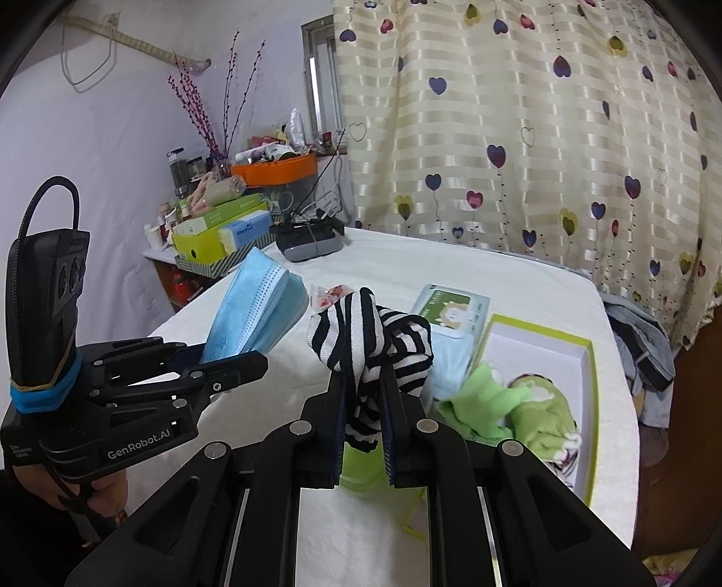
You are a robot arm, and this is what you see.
Query: Camera-to-wipes pack at (456, 310) range?
1: 42.3 centimetres
2: 29.8 centimetres
Result: 2
Query: The bundled black-and-white striped sock at (370, 342) vs the spot at pixel (413, 479), which is nearer the lens?
1: the bundled black-and-white striped sock at (370, 342)
2: the spot at pixel (413, 479)
Result: 2
Query: Depth estimate for the lime-edged white box at (586, 361), please.
1: 40.1 centimetres
2: 26.1 centimetres
3: 17.0 centimetres
4: 11.0 centimetres
Result: 2
Query: What distance is the spot at pixel (575, 248) from the camera at?
1: 268.5 centimetres
2: 59.0 centimetres
3: 125.9 centimetres
Result: 2
Query: Between the spot at pixel (330, 499) and the spot at pixel (584, 230), what's closest to the camera?
1: the spot at pixel (330, 499)
2: the spot at pixel (584, 230)
Result: 1
Query: Given the spot at pixel (361, 505) and the spot at pixel (246, 168), return the one closer to the camera.
1: the spot at pixel (361, 505)
2: the spot at pixel (246, 168)
Result: 1
Query: How far off is the spot at pixel (337, 366) from whoever took this picture?
1: 28.6 centimetres
2: 7.0 centimetres
3: 11.2 centimetres
4: 17.9 centimetres
Result: 3
